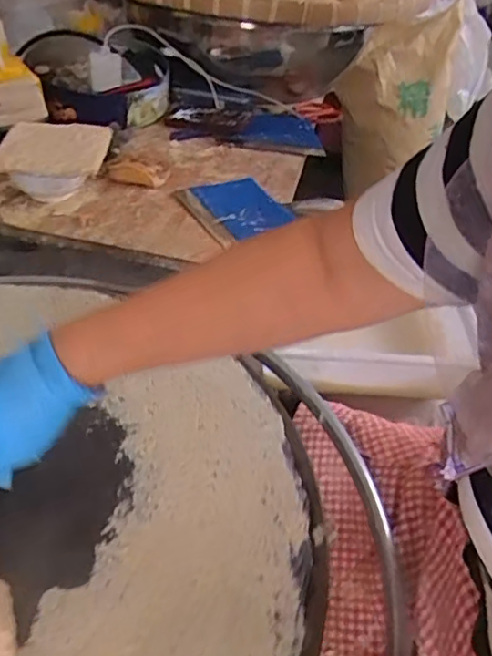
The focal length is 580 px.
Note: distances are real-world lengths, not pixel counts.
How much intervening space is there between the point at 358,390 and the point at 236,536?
0.51m

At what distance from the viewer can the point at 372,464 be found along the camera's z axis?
63.6 centimetres

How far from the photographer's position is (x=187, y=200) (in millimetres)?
873

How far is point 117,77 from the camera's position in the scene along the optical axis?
3.529 ft

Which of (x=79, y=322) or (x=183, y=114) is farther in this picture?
(x=183, y=114)

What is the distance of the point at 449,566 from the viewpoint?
455 millimetres

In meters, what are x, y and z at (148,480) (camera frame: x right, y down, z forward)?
(-0.083, 0.129, 0.492)

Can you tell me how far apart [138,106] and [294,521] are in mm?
810

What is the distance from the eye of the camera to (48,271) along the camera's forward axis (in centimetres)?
75.6

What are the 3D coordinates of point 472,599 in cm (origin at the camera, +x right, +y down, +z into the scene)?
(16.0, 19.3, 41.5)

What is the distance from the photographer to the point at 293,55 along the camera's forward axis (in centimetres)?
114.6

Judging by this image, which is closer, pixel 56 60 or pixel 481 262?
pixel 481 262

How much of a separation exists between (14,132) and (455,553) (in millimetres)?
790

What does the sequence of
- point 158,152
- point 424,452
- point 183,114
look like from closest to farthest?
point 424,452 < point 158,152 < point 183,114

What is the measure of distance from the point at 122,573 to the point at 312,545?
0.15m

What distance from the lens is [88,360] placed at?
0.38 metres

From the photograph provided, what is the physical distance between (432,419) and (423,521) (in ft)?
1.54

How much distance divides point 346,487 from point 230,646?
10.90 inches

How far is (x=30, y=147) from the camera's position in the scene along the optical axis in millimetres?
819

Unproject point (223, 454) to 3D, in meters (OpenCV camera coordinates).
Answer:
(-0.020, 0.112, 0.520)

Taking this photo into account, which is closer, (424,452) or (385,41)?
(424,452)

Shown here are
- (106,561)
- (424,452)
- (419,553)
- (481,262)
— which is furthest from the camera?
(424,452)

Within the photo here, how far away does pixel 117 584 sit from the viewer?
424 millimetres
